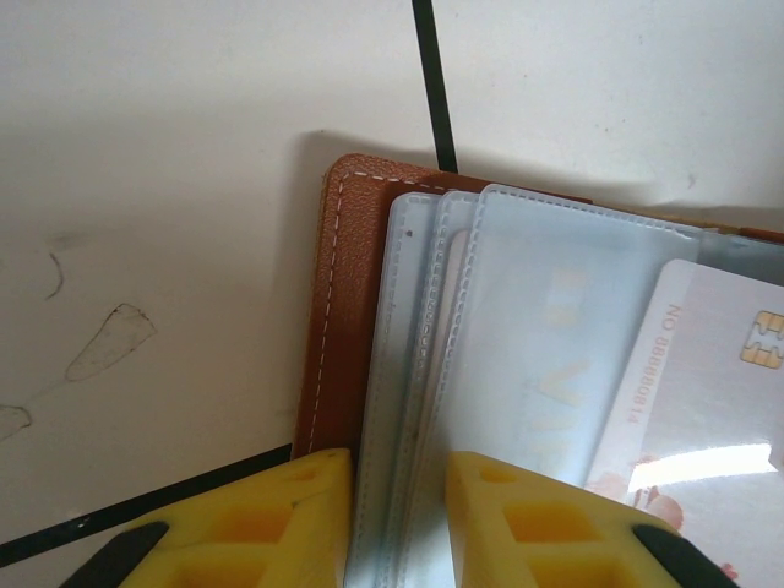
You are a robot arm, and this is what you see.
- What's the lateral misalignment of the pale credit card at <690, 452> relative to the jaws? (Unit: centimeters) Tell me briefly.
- Looks like 6.3 centimetres right.
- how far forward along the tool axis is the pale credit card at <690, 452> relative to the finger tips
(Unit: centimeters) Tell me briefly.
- The pale credit card at <690, 452>: 1.0 centimetres.
